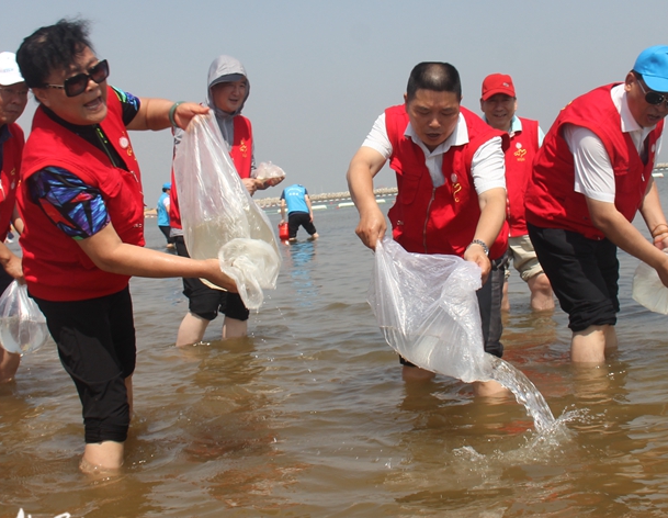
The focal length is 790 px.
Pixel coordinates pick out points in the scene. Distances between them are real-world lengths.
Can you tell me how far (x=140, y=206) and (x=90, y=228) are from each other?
1.46ft

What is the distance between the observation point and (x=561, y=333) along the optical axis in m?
5.52

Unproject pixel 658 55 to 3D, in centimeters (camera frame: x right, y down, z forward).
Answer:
(151, -95, 355)

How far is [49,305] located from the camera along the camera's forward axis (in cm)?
313

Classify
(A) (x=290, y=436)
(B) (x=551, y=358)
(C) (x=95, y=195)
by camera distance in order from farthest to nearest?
(B) (x=551, y=358)
(A) (x=290, y=436)
(C) (x=95, y=195)

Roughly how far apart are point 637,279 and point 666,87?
4.18ft

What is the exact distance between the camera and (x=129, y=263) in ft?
9.49

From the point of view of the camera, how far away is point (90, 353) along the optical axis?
10.4ft

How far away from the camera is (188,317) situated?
5.62m

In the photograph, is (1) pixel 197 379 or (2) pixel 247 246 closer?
(2) pixel 247 246

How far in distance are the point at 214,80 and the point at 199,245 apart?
62.4 inches

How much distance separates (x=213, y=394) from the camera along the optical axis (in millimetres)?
4544

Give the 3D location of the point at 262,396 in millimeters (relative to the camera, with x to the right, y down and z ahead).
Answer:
(-394, 764, 4461)

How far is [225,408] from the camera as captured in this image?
4241 millimetres

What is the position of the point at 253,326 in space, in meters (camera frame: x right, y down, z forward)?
(-0.70, 0.59, 6.97)

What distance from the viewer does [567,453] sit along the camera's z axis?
3055mm

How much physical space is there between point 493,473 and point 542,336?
2.69m

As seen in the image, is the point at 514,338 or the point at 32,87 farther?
the point at 514,338

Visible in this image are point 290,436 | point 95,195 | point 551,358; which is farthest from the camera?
point 551,358

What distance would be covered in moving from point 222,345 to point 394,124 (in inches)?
108

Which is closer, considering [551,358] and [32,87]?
[32,87]

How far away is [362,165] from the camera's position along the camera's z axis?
3.63m

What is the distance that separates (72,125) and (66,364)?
0.96 metres
